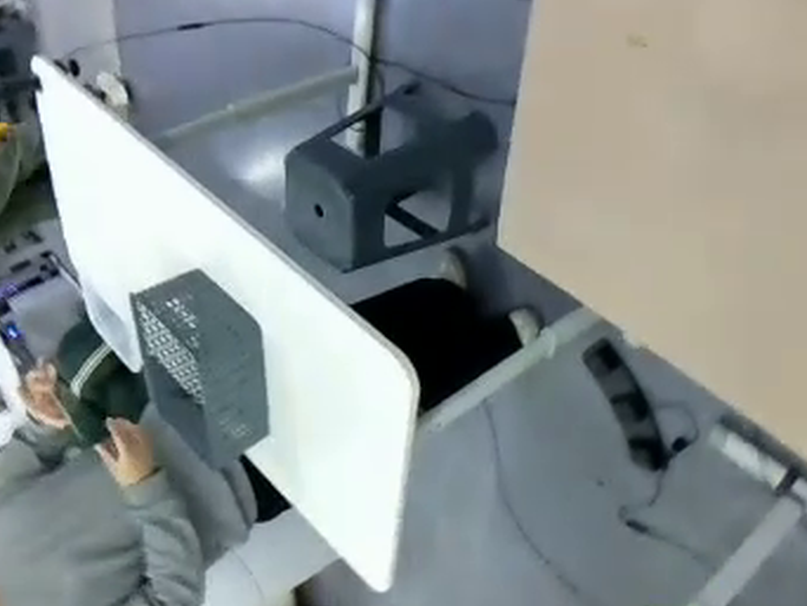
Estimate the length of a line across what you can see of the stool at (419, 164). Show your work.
True size ≈ 53.5 cm
Edge pixels: (285, 209), (496, 139)
Size in pixels = √((496 - 285)² + (209 - 139)²) = 222 px
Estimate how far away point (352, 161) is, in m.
1.867
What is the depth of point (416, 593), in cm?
364.5
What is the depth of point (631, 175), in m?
0.666
